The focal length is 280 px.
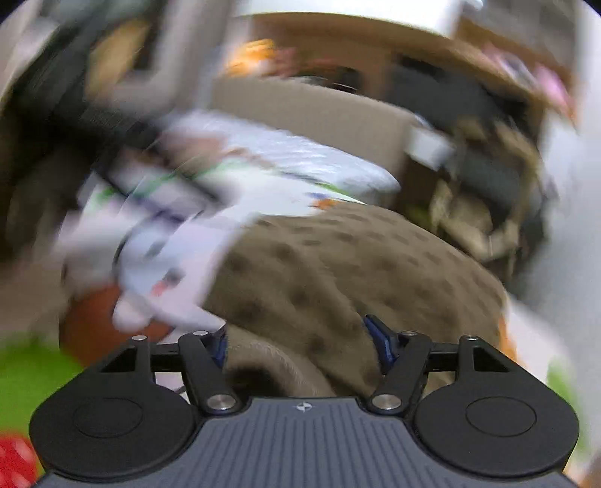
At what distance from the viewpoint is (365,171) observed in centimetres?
101.9

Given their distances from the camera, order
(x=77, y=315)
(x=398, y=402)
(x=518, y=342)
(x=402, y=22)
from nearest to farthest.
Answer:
(x=398, y=402), (x=77, y=315), (x=518, y=342), (x=402, y=22)

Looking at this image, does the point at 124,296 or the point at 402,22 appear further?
the point at 402,22

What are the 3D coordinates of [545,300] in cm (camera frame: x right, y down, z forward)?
(106.3, 19.6, 89.3)

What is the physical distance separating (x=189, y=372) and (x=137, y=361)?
0.062 feet

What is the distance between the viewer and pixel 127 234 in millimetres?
265

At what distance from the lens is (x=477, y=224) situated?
40.08 inches

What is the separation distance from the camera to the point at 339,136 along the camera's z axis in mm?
1362

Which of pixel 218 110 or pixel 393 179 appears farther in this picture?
pixel 218 110

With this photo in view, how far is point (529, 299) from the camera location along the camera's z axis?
1060mm

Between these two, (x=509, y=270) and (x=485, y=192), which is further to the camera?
(x=485, y=192)

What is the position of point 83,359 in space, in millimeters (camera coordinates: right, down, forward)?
(-149, 70, 137)

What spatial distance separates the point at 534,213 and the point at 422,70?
1166mm

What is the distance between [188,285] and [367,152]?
1.28m

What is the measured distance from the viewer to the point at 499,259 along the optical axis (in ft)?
3.10

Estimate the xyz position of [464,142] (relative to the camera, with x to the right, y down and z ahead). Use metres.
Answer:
(0.720, -0.512, 1.052)

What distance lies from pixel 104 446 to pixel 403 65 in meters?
1.97

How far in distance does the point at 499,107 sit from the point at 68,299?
1.28m

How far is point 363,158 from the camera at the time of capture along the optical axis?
133.6cm

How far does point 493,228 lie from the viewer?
38.06 inches

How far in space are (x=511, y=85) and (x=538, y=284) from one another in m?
1.17

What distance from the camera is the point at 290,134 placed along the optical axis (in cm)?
142.4

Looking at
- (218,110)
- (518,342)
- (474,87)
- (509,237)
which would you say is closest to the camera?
(518,342)
